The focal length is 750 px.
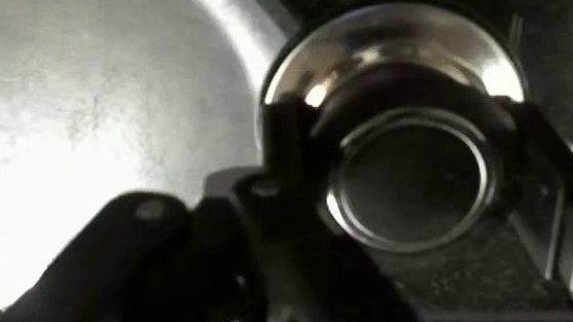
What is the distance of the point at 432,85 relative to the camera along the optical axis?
153 millimetres

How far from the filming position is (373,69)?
16.0 cm

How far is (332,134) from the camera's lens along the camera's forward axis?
0.505ft

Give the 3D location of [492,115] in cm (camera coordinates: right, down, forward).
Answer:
(4.2, -0.9, 15.4)

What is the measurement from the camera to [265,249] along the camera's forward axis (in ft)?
0.352

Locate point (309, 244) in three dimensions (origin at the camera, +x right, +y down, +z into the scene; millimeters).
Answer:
(3, 11, 104)

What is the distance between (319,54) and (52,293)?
91 mm

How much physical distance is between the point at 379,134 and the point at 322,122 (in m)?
0.013

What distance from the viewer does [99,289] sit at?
0.100 m

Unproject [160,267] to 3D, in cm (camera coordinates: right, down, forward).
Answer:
(-1.8, 1.5, 11.2)

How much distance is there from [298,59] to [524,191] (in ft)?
0.186

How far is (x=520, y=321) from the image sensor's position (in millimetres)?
100

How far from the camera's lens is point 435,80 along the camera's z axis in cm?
15.5

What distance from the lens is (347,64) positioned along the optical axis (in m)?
0.166

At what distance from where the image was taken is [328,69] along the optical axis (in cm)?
16.9
